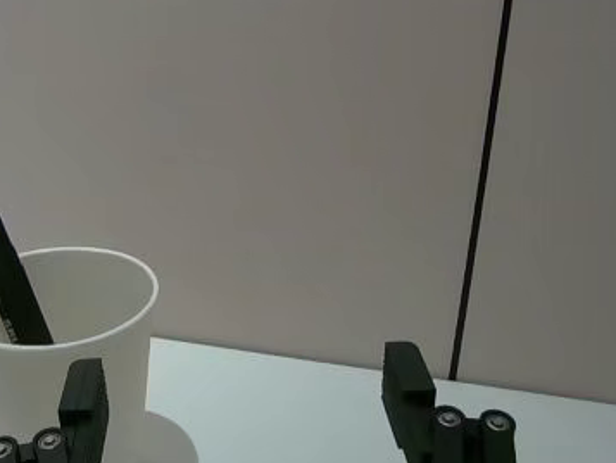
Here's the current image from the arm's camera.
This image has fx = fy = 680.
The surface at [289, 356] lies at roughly 45.9cm from the camera.
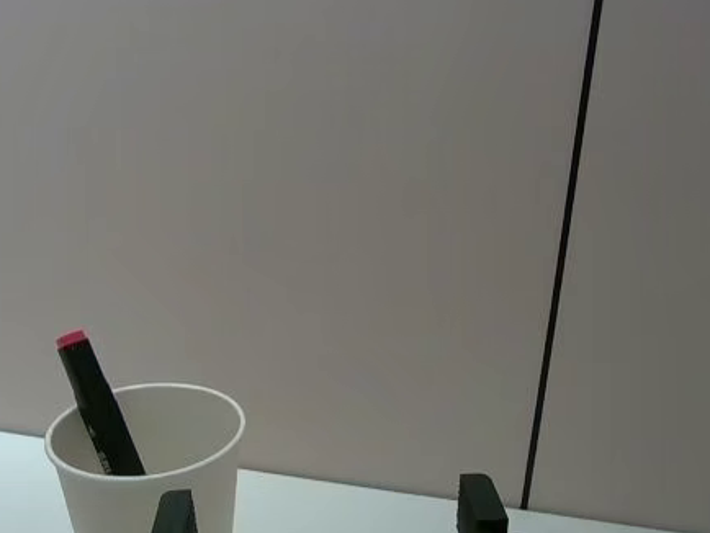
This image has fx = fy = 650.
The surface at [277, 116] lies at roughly 37.5cm from the camera.
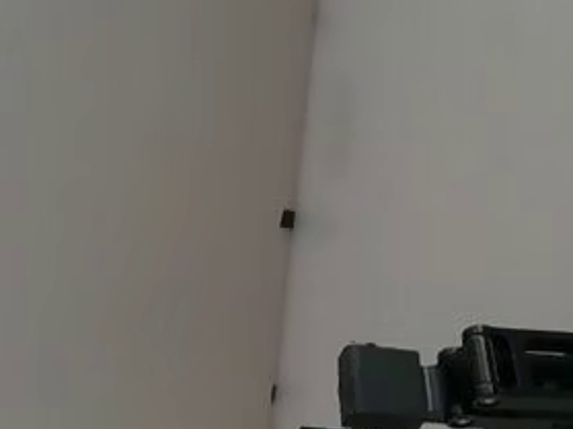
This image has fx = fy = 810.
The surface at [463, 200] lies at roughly 78.5cm from the camera.
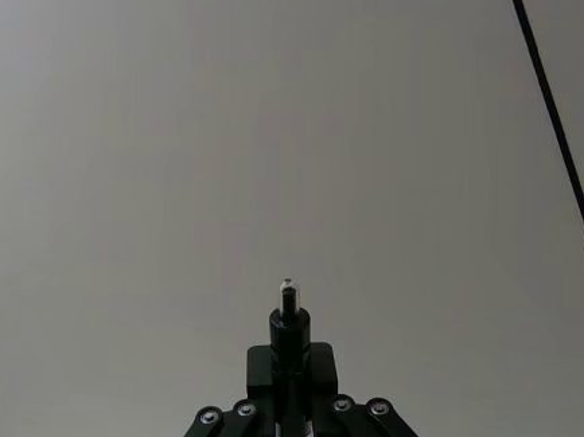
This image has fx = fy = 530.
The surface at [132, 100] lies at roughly 37.8cm from the camera.
